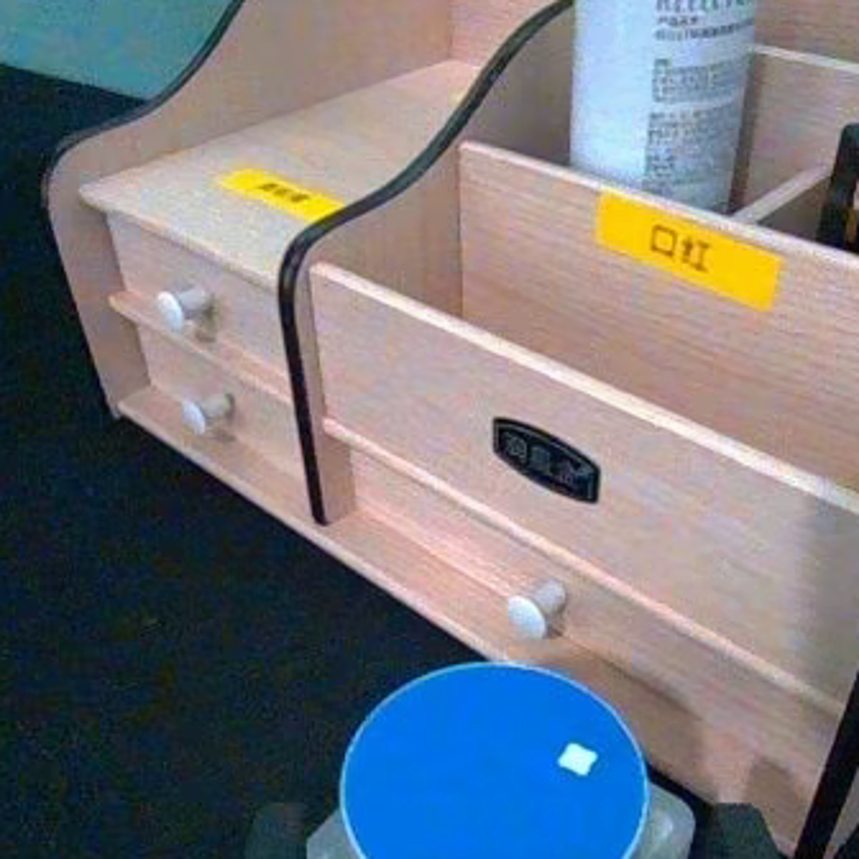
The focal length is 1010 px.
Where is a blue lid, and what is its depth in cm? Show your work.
Position in the image: (494, 778)
Edge pixels: (343, 792), (648, 792)
Apparent span = 648 − 343 = 305 px
Actual span ≈ 5.2 cm
Distance from the camera = focal length × actual span / apparent span = 1010 × 5.2 / 305 = 17.2 cm
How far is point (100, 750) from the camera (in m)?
0.252
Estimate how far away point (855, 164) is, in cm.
22.1
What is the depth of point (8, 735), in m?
0.257
